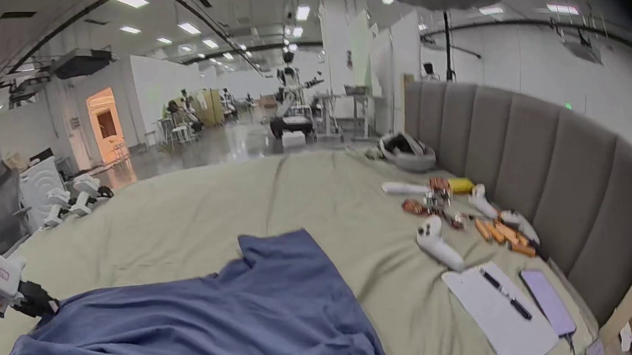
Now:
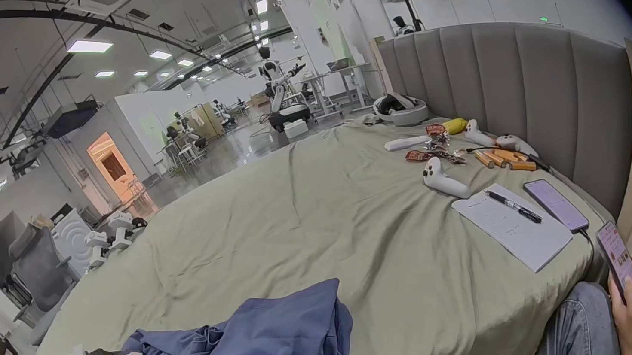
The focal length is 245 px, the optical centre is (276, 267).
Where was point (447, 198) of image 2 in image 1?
[438, 267]
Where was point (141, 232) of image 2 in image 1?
[104, 203]
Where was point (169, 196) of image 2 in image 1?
[150, 170]
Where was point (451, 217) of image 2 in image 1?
[438, 291]
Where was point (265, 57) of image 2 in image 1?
[287, 62]
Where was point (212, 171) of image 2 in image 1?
[199, 157]
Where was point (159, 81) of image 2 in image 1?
[179, 53]
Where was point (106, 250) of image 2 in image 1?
[65, 211]
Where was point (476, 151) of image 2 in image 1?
[477, 219]
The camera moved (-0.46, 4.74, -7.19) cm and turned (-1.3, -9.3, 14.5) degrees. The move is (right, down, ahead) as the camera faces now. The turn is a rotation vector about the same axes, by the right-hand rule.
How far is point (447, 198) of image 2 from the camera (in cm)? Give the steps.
Match in image 1: (438, 267)
Lens distortion: too large to triangulate
Depth by eye ≈ 39.4 cm
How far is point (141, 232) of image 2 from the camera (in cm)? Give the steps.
Match in image 1: (104, 203)
Lens distortion: too large to triangulate
Depth by eye ≈ 110.0 cm
